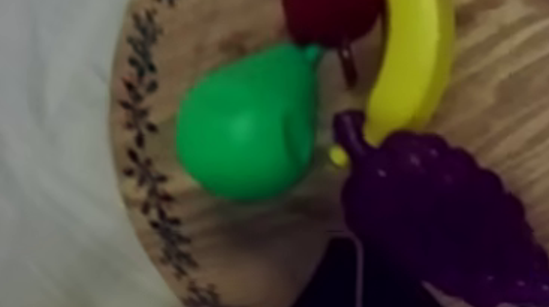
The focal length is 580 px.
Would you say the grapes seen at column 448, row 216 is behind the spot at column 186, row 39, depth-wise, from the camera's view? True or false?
False

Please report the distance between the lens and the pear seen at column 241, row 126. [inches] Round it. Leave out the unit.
10

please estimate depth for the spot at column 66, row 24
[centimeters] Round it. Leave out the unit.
37

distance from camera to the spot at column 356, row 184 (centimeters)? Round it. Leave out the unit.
27

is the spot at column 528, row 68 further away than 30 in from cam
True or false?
False

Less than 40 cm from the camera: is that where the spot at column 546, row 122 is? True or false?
True

